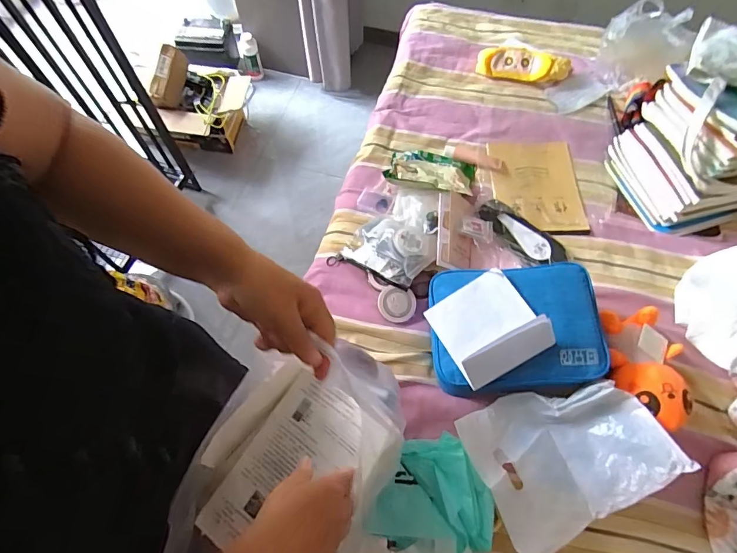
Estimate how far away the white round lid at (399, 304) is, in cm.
77.3
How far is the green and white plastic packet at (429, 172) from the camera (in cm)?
88.1
